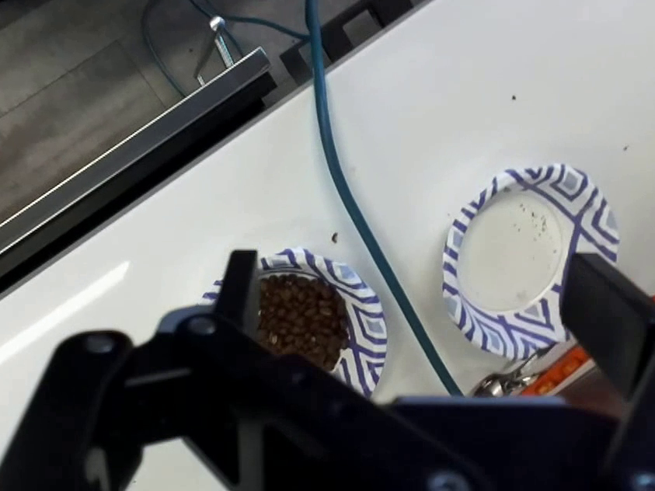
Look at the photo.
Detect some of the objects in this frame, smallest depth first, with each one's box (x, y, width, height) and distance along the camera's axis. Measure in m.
brown coffee beans: [258, 274, 90, 97], 0.428 m
patterned paper bowl: [200, 248, 187, 148], 0.430 m
patterned paper bowl: [442, 164, 177, 195], 0.470 m

